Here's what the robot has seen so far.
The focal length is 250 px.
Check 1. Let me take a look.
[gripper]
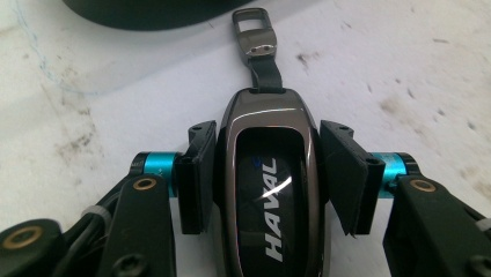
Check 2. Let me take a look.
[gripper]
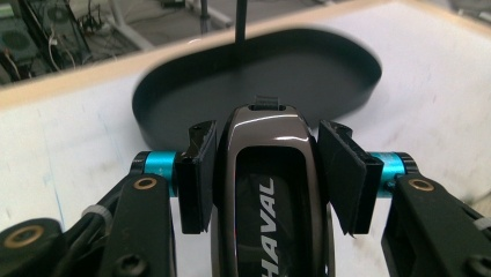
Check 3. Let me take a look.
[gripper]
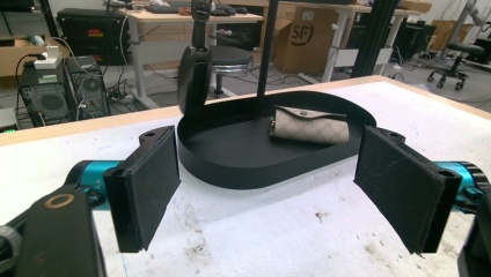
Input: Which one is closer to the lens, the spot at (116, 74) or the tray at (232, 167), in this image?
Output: the tray at (232, 167)
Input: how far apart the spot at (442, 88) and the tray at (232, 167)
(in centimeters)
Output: about 347.7 cm
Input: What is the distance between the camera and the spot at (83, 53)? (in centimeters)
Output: about 225.4 cm
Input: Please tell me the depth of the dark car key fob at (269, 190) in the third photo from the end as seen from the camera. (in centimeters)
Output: about 8.4 cm
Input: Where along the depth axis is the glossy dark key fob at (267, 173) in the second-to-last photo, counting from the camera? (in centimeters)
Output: about 9.0 cm
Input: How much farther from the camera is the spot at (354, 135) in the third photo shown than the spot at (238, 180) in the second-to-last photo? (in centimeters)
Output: 29.6 cm
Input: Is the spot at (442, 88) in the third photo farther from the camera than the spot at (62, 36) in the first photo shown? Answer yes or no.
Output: yes
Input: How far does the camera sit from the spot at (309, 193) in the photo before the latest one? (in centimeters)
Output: about 8.6 cm
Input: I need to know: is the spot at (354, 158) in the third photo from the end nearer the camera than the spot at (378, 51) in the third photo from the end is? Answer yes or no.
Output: yes
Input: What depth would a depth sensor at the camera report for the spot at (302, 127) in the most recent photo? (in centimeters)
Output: about 34.3 cm
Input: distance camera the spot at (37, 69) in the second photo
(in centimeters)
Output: about 112.3 cm
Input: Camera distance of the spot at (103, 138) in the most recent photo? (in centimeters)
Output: about 32.0 cm
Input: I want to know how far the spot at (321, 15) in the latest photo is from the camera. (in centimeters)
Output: about 247.1 cm
